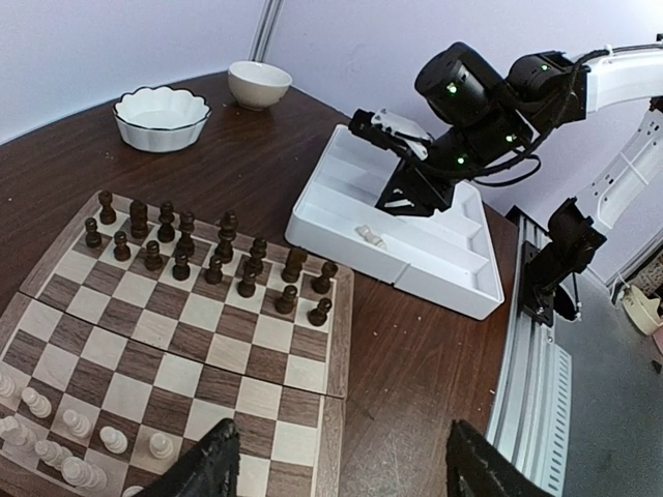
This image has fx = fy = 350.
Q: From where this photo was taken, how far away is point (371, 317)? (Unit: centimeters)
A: 35.8 centimetres
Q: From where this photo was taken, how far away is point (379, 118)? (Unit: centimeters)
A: 37.1 centimetres
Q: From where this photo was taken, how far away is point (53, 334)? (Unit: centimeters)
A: 19.6 centimetres
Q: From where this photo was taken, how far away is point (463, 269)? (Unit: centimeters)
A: 46.7 centimetres
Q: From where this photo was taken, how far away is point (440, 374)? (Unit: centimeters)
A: 33.9 centimetres
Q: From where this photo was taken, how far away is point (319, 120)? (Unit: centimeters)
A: 63.2 centimetres
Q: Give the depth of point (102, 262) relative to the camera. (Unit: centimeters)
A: 25.3 centimetres
